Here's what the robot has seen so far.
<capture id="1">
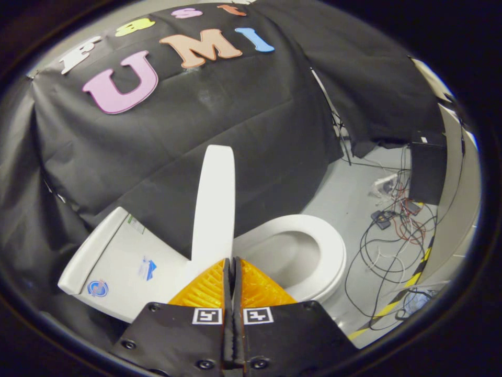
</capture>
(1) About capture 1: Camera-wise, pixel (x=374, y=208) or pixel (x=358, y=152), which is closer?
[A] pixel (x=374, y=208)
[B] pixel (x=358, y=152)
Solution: A
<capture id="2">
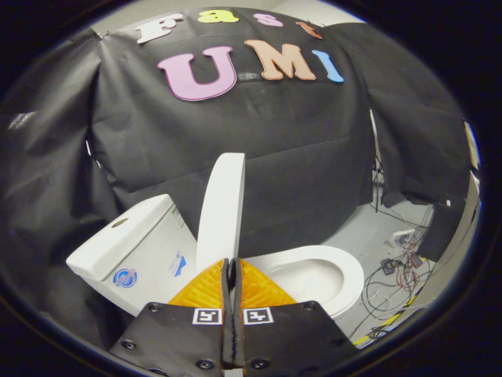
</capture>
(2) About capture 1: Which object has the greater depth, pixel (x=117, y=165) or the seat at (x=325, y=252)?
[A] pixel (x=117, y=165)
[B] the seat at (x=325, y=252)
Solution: A
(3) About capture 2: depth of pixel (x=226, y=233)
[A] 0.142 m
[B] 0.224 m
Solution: A
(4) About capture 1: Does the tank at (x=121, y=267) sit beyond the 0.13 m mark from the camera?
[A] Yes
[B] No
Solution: A
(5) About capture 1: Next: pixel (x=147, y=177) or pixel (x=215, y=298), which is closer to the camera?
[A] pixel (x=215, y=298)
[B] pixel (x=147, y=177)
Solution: A
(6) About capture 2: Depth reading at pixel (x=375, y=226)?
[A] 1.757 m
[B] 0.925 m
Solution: B
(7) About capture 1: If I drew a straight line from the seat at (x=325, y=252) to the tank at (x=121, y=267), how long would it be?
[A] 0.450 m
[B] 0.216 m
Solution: A
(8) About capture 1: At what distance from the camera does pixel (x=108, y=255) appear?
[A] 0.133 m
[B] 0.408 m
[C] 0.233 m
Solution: C
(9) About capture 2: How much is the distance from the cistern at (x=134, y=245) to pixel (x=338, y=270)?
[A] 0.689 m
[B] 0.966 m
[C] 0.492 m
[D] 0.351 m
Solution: C
